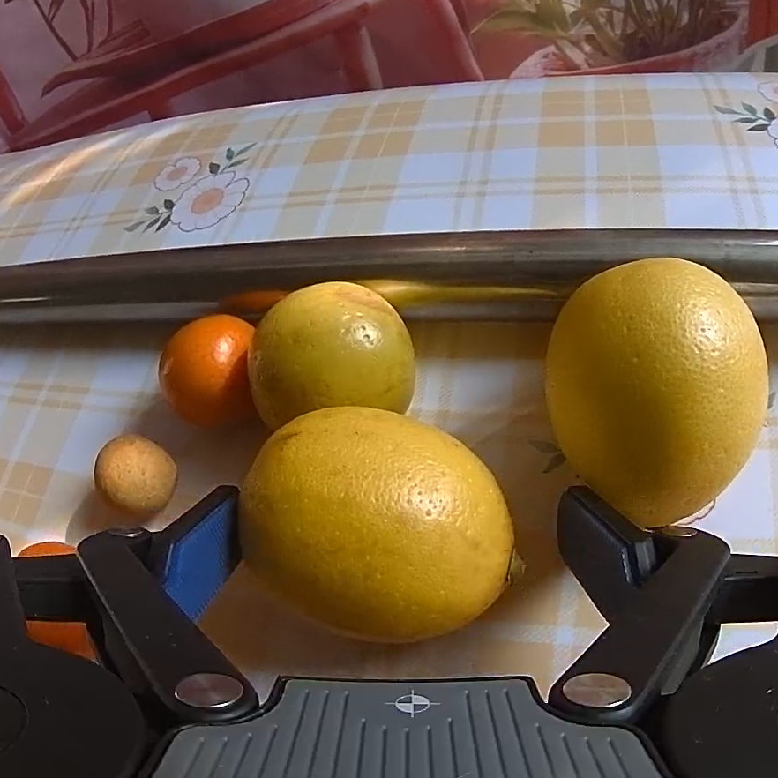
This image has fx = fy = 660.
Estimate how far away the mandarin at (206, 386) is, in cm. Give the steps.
Real size ≈ 3.4 cm
Opposite edges: (206, 317), (206, 428)
Apparent size = 428 - 317 = 111 px
Distance from the camera = focal length × real size / apparent size = 660 × 3.4 / 111 = 20.2 cm
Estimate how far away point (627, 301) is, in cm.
13.7
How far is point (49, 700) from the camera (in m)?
0.049
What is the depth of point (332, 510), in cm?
12.7
